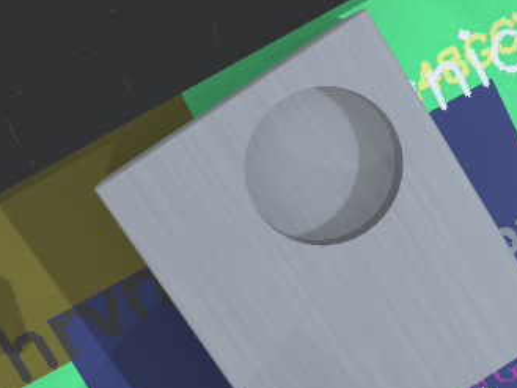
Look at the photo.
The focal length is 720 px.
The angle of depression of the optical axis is 81 deg.
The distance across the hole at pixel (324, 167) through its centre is 32 millimetres.
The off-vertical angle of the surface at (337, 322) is 90 deg.
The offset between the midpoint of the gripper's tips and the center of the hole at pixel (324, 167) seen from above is 51 millimetres.
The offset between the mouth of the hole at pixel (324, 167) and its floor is 6 millimetres.
